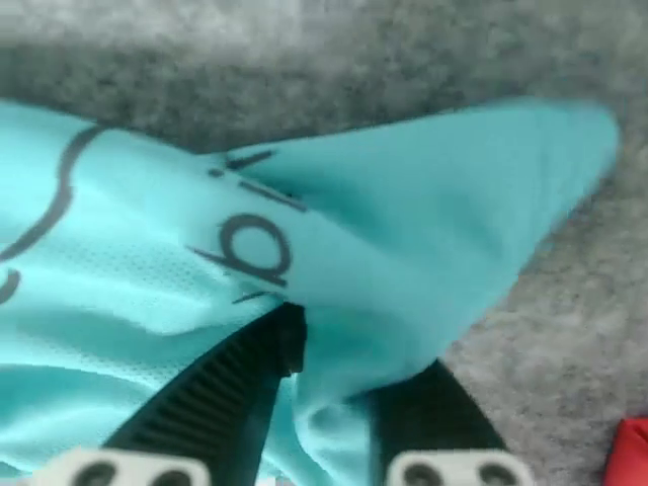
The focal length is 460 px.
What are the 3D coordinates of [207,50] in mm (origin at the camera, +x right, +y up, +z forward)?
(-23, 36, 84)

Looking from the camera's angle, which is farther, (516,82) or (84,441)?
(84,441)

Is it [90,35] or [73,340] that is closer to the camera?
[90,35]

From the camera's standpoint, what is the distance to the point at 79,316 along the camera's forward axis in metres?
0.122

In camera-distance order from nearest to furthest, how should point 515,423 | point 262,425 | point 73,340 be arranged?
1. point 262,425
2. point 73,340
3. point 515,423

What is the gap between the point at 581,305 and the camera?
117 mm

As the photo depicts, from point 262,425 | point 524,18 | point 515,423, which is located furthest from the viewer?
point 515,423

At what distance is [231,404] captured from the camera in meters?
0.092

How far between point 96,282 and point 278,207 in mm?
52

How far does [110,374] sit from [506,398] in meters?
0.116

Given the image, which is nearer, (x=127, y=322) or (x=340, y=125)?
(x=340, y=125)

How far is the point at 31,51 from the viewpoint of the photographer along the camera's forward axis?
0.086 metres

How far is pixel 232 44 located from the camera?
0.274 feet

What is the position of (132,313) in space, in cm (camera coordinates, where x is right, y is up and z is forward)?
(-5.4, -1.9, 12.3)

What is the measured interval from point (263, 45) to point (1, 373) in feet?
0.393

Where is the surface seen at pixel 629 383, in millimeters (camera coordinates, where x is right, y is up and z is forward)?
(86, -41, 134)

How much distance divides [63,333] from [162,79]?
0.248ft

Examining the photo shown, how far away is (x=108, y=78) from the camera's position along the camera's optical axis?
0.088 metres

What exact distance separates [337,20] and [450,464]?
0.077 metres

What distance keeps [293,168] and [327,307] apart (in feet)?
0.119

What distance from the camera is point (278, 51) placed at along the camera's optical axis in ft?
0.276

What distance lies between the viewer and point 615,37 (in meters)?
0.080

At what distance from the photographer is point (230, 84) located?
0.088 m
